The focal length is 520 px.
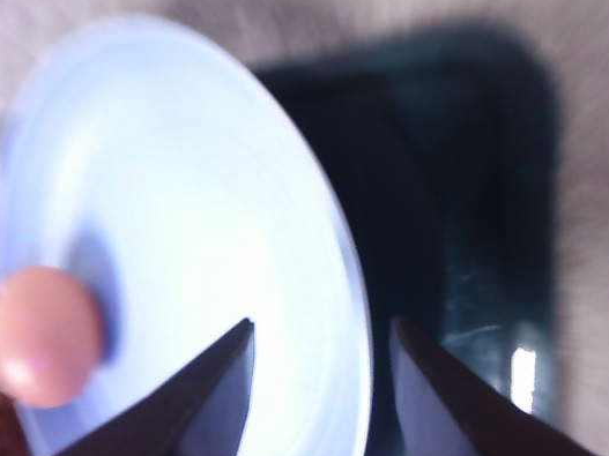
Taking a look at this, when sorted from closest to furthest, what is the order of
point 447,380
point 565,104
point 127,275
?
point 447,380 < point 565,104 < point 127,275

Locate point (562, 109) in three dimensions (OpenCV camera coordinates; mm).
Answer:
(63, -29, 125)

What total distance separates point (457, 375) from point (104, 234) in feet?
0.549

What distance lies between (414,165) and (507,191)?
0.026 metres

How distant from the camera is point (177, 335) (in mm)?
203

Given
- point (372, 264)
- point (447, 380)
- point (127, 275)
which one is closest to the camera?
point (447, 380)

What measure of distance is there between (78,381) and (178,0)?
0.159 m

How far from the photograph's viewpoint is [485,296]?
0.454 ft

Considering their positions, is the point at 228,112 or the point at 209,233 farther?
the point at 209,233

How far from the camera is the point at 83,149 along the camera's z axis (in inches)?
8.32

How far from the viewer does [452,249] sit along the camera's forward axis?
142 millimetres

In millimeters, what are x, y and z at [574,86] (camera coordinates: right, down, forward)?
(65, -34, 123)

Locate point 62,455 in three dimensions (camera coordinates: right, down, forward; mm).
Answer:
(-32, 30, 71)

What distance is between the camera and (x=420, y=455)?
0.329ft

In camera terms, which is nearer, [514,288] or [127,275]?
[514,288]

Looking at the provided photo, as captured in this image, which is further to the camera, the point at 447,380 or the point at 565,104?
the point at 565,104

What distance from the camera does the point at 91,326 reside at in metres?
0.228

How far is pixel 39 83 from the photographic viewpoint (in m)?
0.195

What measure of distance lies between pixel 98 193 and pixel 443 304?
145 millimetres

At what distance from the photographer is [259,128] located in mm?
159

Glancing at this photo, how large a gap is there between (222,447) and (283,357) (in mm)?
77

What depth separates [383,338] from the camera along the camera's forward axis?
15.8cm

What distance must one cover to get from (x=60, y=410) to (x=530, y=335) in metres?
0.209
